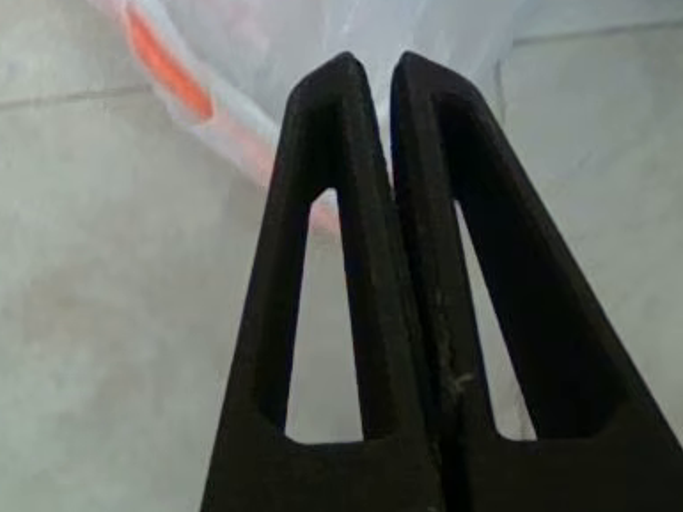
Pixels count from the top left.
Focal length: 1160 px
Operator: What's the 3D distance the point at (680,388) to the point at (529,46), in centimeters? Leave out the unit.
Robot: 19.8
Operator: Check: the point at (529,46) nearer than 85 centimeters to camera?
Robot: Yes
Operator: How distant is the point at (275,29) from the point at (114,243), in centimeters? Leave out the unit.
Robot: 14.1
